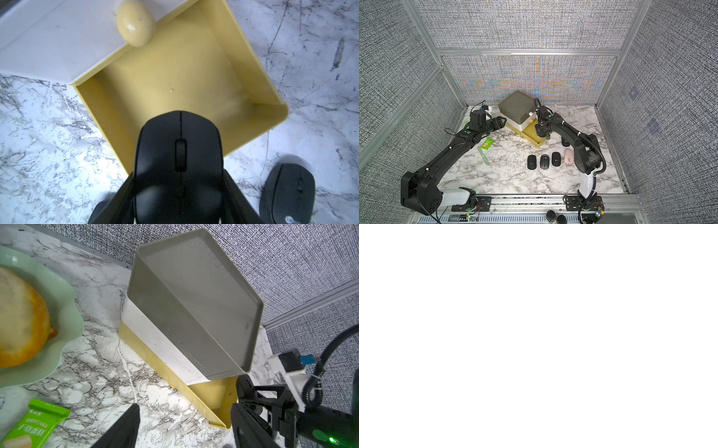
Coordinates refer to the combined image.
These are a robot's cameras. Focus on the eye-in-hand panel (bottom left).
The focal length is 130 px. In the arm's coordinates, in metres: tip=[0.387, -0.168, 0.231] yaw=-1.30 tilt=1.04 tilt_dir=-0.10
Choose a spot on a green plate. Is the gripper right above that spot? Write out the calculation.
Green plate: pixel (64, 305)
Going straight down, the gripper lands at: (125, 404)
Error right in the picture ≈ -0.141 m
Error up in the picture ≈ 0.149 m
Picture right, in the arm's axes = (cos(yaw), sin(yaw)) = (cos(-1.30), sin(-1.30)) = (0.267, -0.964)
Picture up, in the arm's axes = (-sin(yaw), cos(yaw)) = (0.964, 0.267)
Move = error right * picture right + error up * picture up = -0.141 * (0.267, -0.964) + 0.149 * (0.964, 0.267) = (0.106, 0.176) m
New position = tip + move = (0.387, -0.168) + (0.106, 0.176) = (0.493, 0.008) m
Length of the move = sqrt(0.106^2 + 0.176^2) = 0.205 m
Lined up (within 0.02 m)? 0.205 >= 0.02, so no
